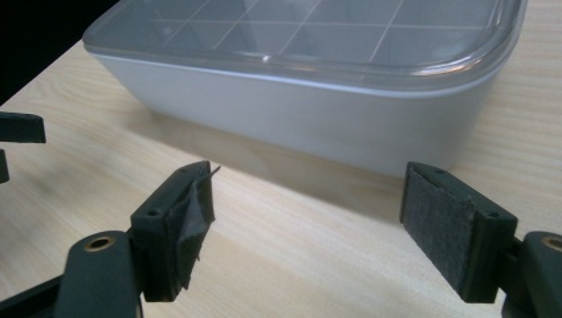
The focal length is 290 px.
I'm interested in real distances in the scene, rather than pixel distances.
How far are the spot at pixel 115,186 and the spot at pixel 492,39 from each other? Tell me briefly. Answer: Approximately 11.2 inches.
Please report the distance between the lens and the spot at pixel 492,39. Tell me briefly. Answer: Around 4.6 inches.
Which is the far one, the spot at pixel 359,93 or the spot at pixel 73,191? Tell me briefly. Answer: The spot at pixel 73,191 is more distant.
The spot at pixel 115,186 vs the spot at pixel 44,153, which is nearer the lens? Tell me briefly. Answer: Going with the spot at pixel 115,186.
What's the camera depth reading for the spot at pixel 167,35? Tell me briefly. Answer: I'd estimate 10.6 inches.
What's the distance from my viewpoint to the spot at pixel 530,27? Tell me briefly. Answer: Roughly 8.7 inches from the viewpoint.
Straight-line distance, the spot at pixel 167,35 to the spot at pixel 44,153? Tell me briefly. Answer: The distance is about 7.9 inches.
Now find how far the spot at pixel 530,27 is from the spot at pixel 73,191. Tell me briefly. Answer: Approximately 16.4 inches.
